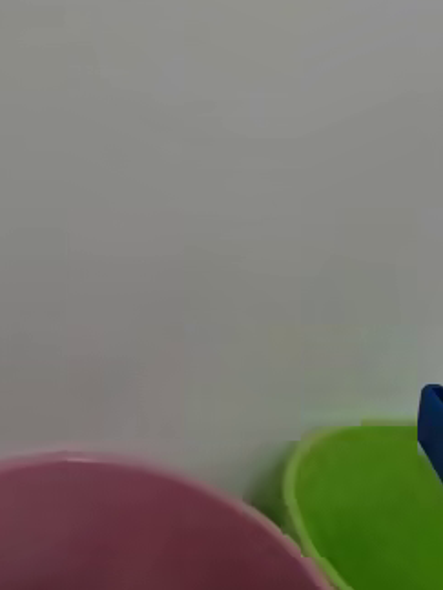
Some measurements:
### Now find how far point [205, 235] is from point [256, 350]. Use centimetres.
6.5

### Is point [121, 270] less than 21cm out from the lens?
No

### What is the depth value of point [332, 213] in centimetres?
31.7

